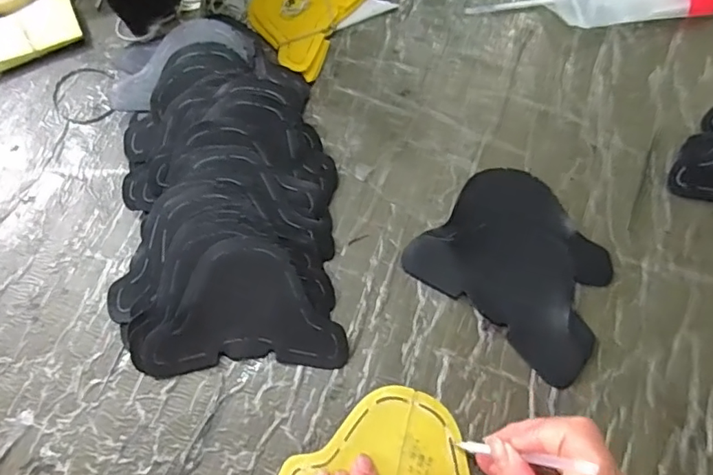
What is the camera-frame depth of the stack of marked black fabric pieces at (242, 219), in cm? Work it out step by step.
Edge pixels: (192, 20), (210, 368)
Real size across the line of sight ≈ 26.5 cm
Size in the image = sqrt((210 - 192)^2 + (368 - 20)^2) = 348 px
Focal length ≈ 530 px
Distance from the camera = focal length * real size / size in the image = 530 * 26.5 / 348 = 40.4 cm
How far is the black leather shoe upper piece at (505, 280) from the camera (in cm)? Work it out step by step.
Edge pixels: (415, 237), (582, 369)
Real size across the line of sight ≈ 15.5 cm
Size in the image = sqrt((582 - 415)^2 + (369 - 237)^2) = 213 px
Distance from the camera = focal length * real size / size in the image = 530 * 15.5 / 213 = 38.6 cm
